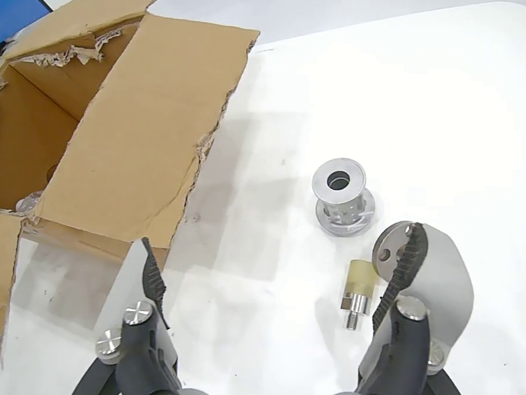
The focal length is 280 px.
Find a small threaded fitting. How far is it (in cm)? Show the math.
Location: (357, 290)
Endpoints: (350, 330), (365, 260)
Span in pixels = sqrt((365 - 350)**2 + (330 - 260)**2) = 72 px
True span ~ 6.4 cm
Depth = focal length * true span / span in pixels = 280 * 6.4 / 72 = 24.9 cm
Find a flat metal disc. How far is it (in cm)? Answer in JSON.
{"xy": [390, 253], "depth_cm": 24.1}
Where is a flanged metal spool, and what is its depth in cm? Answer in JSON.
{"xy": [343, 201], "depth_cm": 23.6}
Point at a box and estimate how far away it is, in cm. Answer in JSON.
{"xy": [141, 117], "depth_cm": 24.4}
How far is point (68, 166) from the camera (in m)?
0.238
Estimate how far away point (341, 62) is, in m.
0.381
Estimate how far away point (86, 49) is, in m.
0.340
